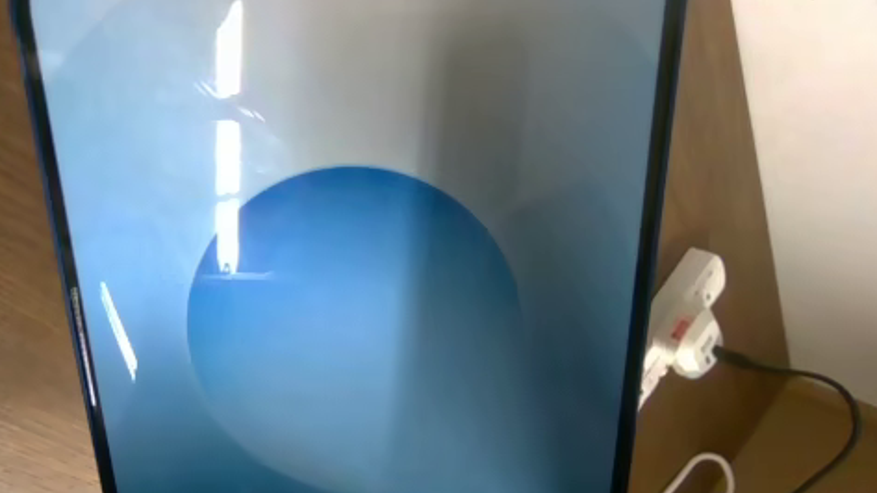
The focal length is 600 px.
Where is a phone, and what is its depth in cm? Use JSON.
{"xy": [355, 165], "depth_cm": 7.3}
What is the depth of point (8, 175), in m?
0.22
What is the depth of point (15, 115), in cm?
21.4
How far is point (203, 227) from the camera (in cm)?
7.5
